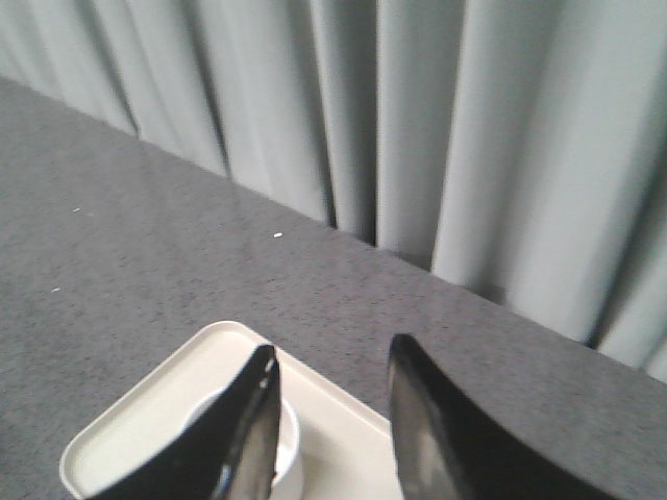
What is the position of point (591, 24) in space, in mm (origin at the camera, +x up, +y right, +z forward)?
(166, 203, 403)

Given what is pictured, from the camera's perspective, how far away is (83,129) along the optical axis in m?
0.94

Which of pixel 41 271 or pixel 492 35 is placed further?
pixel 41 271

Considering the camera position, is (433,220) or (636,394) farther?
(433,220)

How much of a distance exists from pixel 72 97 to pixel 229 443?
41.99 inches

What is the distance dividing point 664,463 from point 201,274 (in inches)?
20.49

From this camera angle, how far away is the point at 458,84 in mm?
484

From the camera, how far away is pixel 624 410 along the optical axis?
491 millimetres

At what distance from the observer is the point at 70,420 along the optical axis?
1.660 feet

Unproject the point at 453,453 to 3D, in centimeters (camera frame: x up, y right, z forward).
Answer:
(-2.9, 1.7, 7.0)

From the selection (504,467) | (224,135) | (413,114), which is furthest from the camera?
(224,135)

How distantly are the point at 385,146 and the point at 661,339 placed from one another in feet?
1.10

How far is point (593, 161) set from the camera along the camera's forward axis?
43.9 cm

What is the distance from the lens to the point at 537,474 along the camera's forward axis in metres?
0.06

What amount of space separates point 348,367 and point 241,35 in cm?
40.0

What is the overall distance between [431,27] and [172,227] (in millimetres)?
436

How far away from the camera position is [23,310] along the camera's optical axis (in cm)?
61.6

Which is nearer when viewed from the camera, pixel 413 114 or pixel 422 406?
pixel 422 406

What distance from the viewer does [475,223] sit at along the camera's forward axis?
565 millimetres

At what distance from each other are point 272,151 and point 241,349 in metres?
0.28

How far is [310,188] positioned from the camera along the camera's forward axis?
701mm

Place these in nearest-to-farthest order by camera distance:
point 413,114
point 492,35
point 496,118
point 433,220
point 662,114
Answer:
1. point 662,114
2. point 492,35
3. point 496,118
4. point 413,114
5. point 433,220

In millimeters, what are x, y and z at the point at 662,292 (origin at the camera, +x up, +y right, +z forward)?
(-48, 297, 462)
